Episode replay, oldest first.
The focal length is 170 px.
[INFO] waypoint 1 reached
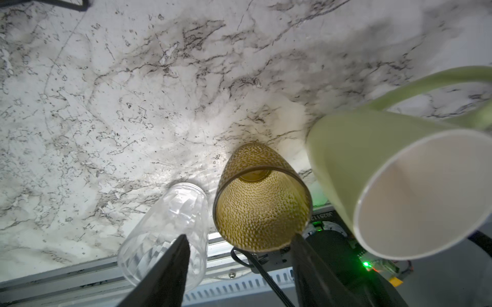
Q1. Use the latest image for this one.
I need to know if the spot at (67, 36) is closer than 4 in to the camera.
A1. No

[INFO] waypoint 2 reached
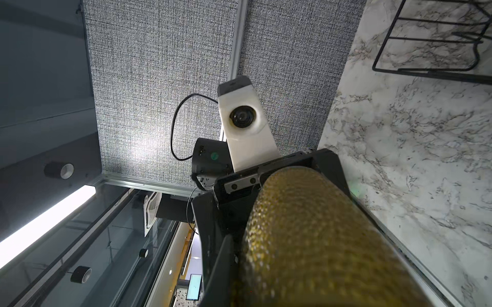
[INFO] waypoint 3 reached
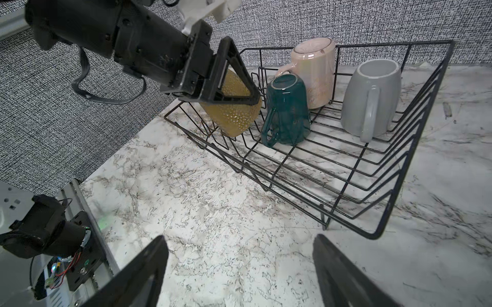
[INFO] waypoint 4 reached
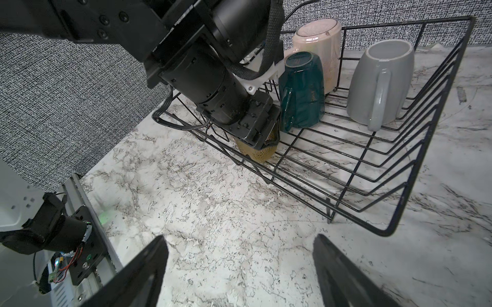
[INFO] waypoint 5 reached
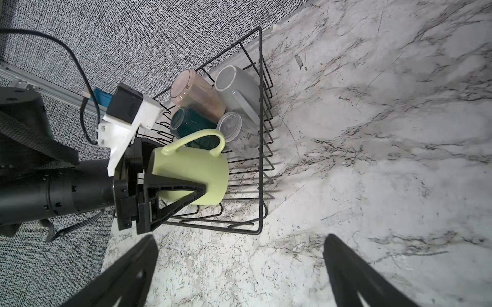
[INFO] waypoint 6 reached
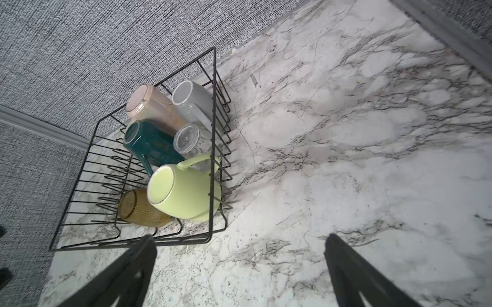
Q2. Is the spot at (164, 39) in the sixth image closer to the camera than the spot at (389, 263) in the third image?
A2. No

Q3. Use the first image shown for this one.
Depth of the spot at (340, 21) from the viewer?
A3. 6.0 in

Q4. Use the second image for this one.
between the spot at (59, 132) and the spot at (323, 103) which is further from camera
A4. The spot at (59, 132)

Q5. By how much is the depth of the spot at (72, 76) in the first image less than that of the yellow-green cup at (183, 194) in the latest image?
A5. 3.5 in

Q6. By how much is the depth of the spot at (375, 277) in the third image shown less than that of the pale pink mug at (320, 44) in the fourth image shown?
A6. 3.5 in

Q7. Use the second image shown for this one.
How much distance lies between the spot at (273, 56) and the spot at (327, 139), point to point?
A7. 13.9 in

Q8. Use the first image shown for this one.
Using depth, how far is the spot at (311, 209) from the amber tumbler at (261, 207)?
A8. 2.1 in

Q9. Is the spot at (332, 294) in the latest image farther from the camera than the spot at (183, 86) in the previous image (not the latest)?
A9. No

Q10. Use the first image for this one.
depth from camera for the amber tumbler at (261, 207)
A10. 6.6 in

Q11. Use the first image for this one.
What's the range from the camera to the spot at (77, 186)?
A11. 8.1 in

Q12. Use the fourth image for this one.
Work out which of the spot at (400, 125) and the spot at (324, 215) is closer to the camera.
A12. The spot at (324, 215)

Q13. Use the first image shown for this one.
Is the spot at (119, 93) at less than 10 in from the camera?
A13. Yes

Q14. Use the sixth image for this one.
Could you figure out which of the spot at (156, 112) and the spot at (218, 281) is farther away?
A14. The spot at (156, 112)

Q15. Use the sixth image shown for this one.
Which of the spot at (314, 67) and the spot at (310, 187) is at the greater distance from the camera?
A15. The spot at (314, 67)

